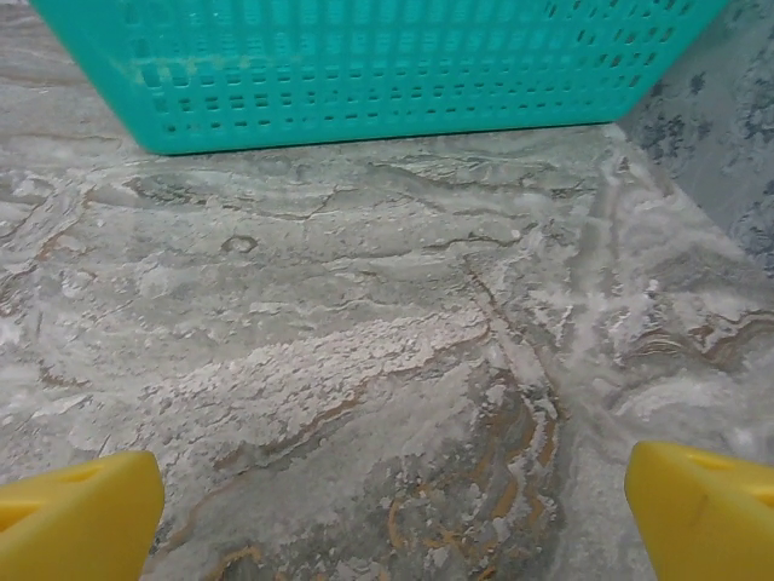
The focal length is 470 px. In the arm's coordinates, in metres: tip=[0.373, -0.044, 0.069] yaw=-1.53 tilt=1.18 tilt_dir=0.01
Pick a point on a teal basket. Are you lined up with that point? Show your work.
Teal basket: at (376, 73)
Spot straight below the gripper: (379, 542)
Error right in the image ≈ -0.006 m
Error up in the image ≈ 0.174 m
Image right, in the arm's axes = (cos(yaw), sin(yaw)) = (cos(-1.53), sin(-1.53)) = (0.041, -0.999)
Image up, in the arm's axes = (-sin(yaw), cos(yaw)) = (0.999, 0.041)
Move = error right · image right + error up · image up = -0.006 · (0.041, -0.999) + 0.174 · (0.999, 0.041) = (0.174, 0.013) m
New position = tip + move = (0.373, -0.044) + (0.174, 0.013) = (0.547, -0.031) m
Length of the move = √(0.174² + 0.013²) = 0.174 m
Lined up (within 0.02 m)? 0.174 ≥ 0.02, so no
